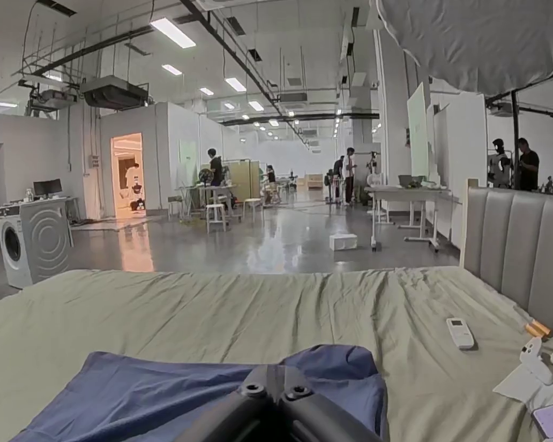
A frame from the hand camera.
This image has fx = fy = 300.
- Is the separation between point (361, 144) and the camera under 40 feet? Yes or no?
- Yes
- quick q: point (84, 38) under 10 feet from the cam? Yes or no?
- No
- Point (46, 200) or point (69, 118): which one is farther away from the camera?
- Point (69, 118)
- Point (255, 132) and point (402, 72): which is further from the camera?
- Point (255, 132)
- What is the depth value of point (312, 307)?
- 2.9 feet
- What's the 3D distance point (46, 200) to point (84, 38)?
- 21.0 feet
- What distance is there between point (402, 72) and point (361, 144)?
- 7.6 feet
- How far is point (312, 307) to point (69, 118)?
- 28.8 feet
